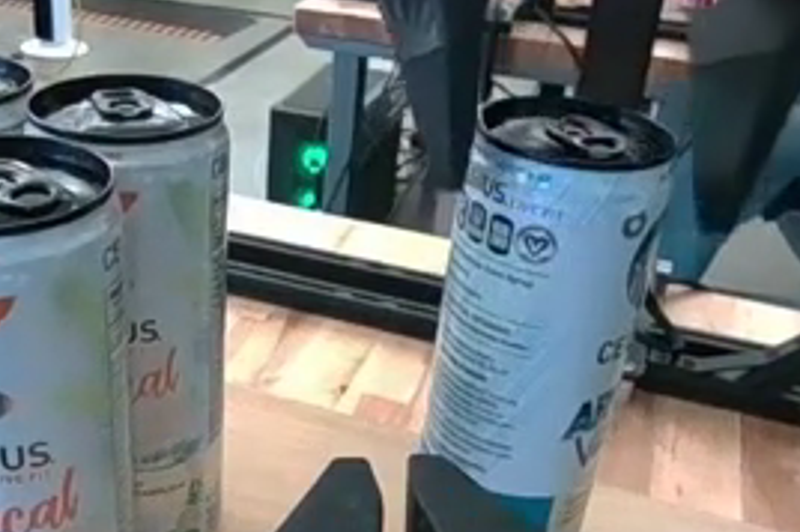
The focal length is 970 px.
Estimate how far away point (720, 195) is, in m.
0.278
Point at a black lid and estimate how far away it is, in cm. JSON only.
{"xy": [10, 183], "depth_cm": 21.7}
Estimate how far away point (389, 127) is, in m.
2.181
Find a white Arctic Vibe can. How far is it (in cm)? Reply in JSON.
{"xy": [568, 171], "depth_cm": 24.4}
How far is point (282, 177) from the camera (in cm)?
235.2
